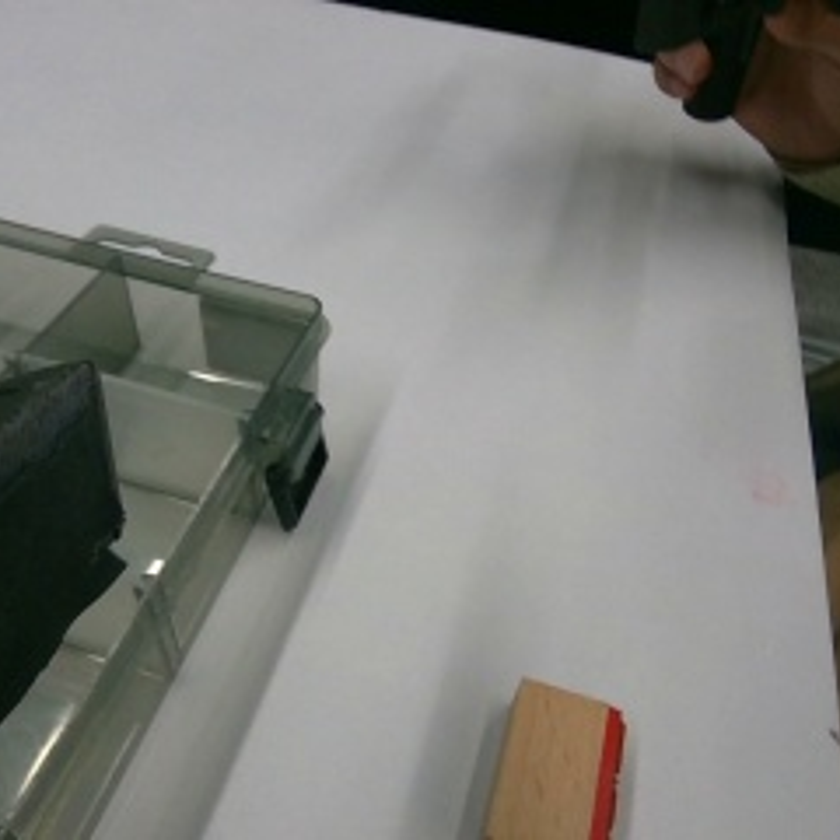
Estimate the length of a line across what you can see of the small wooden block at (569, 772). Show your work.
Physical size ≈ 2.4 cm
Opposite edges: (500, 757), (613, 782)
Size in the image = sqrt((613 - 500)^2 + (782 - 757)^2) = 116 px
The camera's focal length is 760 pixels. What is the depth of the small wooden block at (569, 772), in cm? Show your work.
Distance from the camera = focal length * physical size / size in the image = 760 * 2.4 / 116 = 15.7 cm
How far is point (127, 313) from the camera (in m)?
0.229
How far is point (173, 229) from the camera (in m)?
0.302
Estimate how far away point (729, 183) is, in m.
0.373
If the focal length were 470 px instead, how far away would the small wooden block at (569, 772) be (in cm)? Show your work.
Distance from the camera = focal length * physical size / size in the image = 470 * 2.4 / 116 = 9.7 cm
